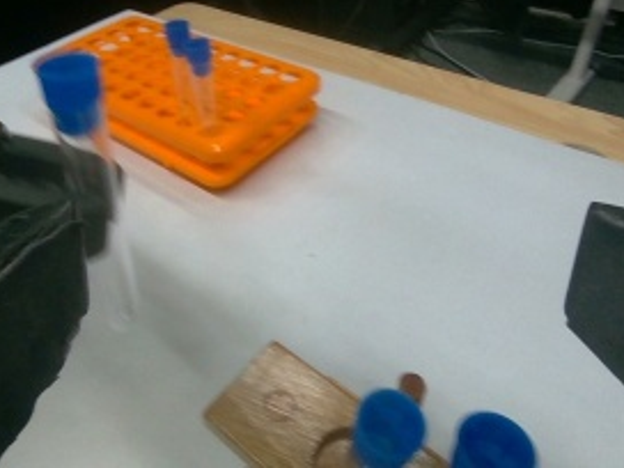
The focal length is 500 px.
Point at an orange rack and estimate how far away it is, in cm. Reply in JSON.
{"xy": [267, 88], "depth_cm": 38.6}
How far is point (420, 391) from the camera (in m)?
0.17
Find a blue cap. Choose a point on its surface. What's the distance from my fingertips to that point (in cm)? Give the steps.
Where the fingertips would meet: pixel (313, 221), depth: about 11.2 cm
Blue cap: pixel (67, 72), depth: about 12.9 cm
Ahead = object depth - fingertip depth = 12.9 - 11.2 = 1.7 cm
Right of the fingertips: about -6.2 cm
Down from the fingertips: about -3.8 cm
Distance = sqrt(ahead^2 + right^2 + down^2) = sqrt(1.7^2 + (-6.2)^2 + (-3.8)^2) = 7.5 cm
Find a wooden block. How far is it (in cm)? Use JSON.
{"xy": [283, 407], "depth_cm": 15.6}
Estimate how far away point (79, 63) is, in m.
0.13
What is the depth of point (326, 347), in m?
0.27
